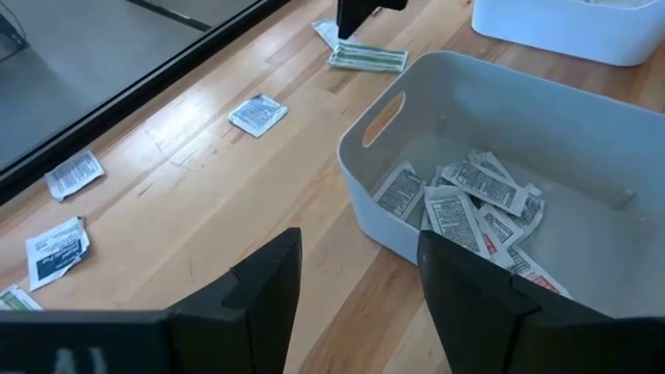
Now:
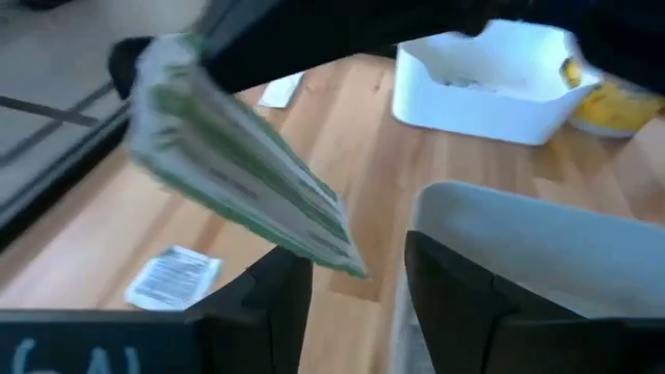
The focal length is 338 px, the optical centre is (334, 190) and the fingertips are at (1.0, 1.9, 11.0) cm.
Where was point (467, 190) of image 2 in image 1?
[470, 63]
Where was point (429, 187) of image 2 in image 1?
[433, 55]
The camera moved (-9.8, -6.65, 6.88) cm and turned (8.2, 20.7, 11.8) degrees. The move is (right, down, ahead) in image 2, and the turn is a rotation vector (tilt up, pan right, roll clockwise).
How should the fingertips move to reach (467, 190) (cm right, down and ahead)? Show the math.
Same point in image 1: (470, 63)
Lens distortion: small
With the camera's turn undone = (470, 63) rotated by (-8.2, -20.7, -11.8) degrees = (318, 111)
Shift in x = 318 - 467 = -149 px
Pixels from centre = 318 - 334 = -16 px
Depth = (focal length * move right - pixels from centre * move ahead) / shift = (338 * (-9.8) - (-16) * 6.88) / (-149) = (-3312.4 - (-110.08)) / (-149) = -3202.32 / (-149) = 21.5 cm
Right of the camera = (x - centre x) * depth / focal length = (467 - 334) * 21.5 / 338 = 8.5 cm
Down from the camera = (y - centre y) * depth / focal length = (190 - 190) * 21.5 / 338 = 0.0 cm
From the fingertips = (right, down, depth) - fingertips = (8.5, 0.0, 21.5) - (1.0, 1.9, 11.0) = (7.5, -1.9, 10.5) cm
Between the fingers? no
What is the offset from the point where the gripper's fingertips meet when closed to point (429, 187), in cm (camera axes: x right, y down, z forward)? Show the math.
Same point in image 1: (433, 55)
Lens distortion: small
With the camera's turn undone = (433, 55) rotated by (-8.2, -20.7, -11.8) degrees = (285, 107)
Shift in x = 285 - 429 = -144 px
Pixels from centre = 285 - 334 = -49 px
Depth = (focal length * move right - pixels from centre * move ahead) / shift = (338 * (-9.8) - (-49) * 6.88) / (-144) = (-3312.4 - (-337.12)) / (-144) = -2975.28 / (-144) = 20.7 cm
Right of the camera = (x - centre x) * depth / focal length = (429 - 334) * 20.7 / 338 = 5.8 cm
Down from the camera = (y - centre y) * depth / focal length = (187 - 190) * 20.7 / 338 = -0.2 cm
From the fingertips = (right, down, depth) - fingertips = (5.8, -0.2, 20.7) - (1.0, 1.9, 11.0) = (4.8, -2.1, 9.7) cm
Between the fingers? no
